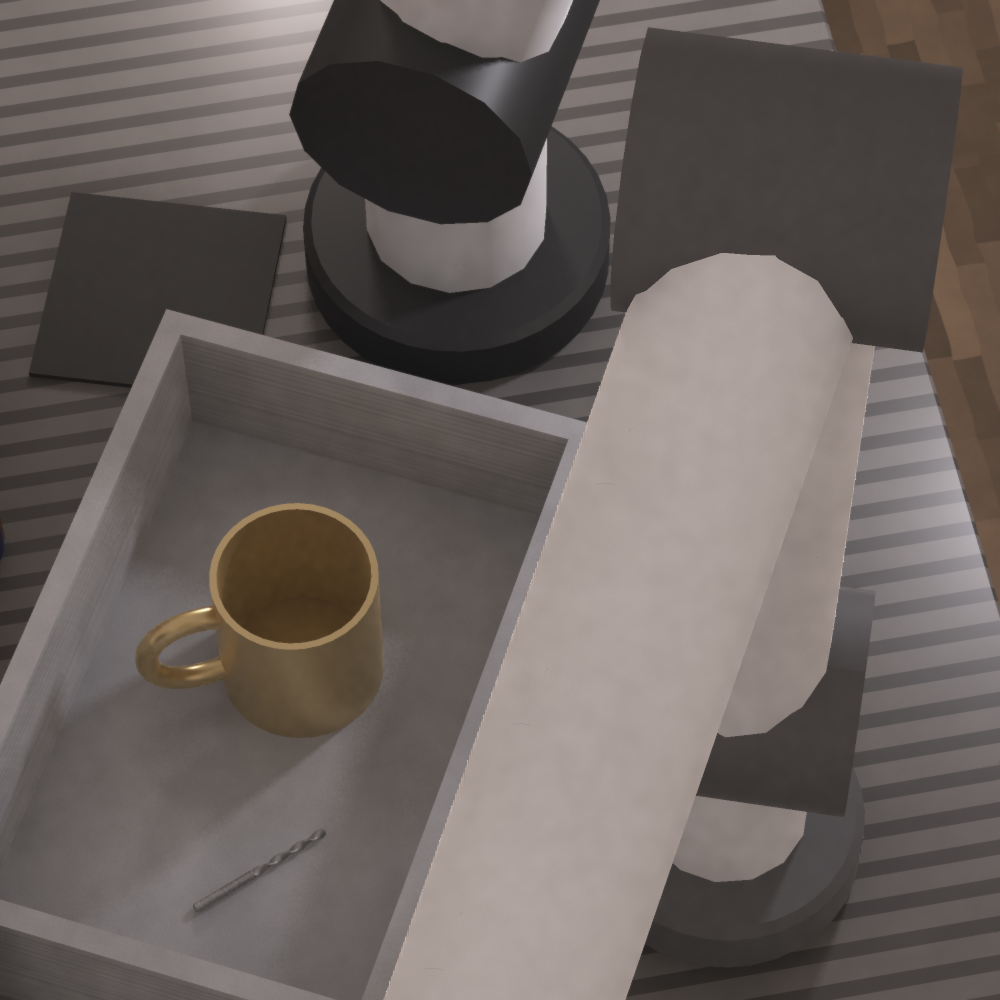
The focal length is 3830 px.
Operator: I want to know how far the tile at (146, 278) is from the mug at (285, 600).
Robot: 19 centimetres.
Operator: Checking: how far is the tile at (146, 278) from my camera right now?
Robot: 179 centimetres.
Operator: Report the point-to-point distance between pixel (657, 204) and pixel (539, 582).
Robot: 12 centimetres.
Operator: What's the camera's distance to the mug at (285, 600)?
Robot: 169 centimetres.
